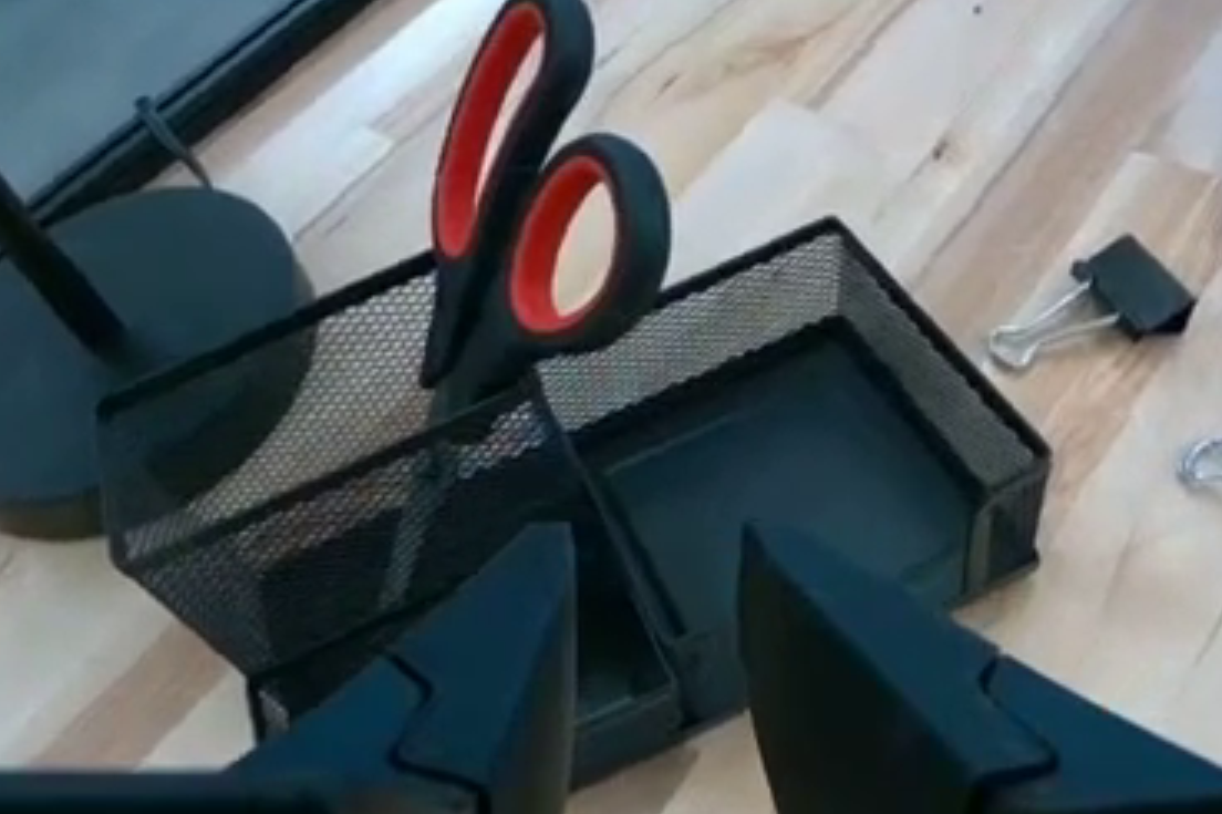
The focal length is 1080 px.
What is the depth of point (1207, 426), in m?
0.31
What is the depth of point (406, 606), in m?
0.28
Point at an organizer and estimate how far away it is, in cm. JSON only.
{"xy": [791, 407], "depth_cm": 33.8}
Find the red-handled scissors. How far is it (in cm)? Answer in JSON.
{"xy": [509, 191], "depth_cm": 22.6}
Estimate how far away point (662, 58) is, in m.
0.47
